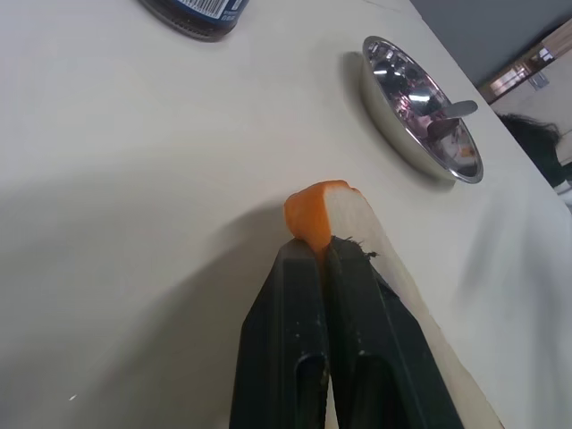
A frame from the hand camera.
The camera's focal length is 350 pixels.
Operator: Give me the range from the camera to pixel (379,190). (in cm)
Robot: 21.3 centimetres.
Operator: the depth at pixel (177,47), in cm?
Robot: 15.9 centimetres.
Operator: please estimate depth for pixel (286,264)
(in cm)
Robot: 7.6 centimetres.
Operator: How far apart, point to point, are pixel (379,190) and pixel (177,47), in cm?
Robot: 13.3 centimetres.
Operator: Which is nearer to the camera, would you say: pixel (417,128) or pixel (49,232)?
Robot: Pixel (49,232).
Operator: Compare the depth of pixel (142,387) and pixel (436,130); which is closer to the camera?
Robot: Pixel (142,387).
